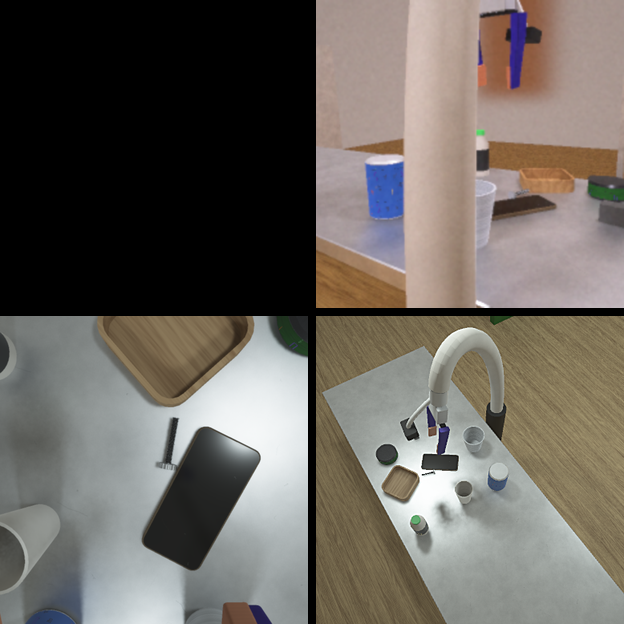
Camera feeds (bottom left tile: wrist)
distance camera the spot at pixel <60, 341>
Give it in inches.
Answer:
12.4 inches.
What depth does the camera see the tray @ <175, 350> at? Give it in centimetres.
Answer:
30.7 centimetres.
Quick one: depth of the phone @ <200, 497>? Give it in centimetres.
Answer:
Estimated at 31.8 centimetres.
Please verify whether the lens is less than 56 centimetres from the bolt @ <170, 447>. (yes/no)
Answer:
Yes.
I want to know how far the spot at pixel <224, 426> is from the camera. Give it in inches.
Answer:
It's roughly 12.5 inches from the lens.
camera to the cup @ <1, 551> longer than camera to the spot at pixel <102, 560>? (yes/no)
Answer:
No.
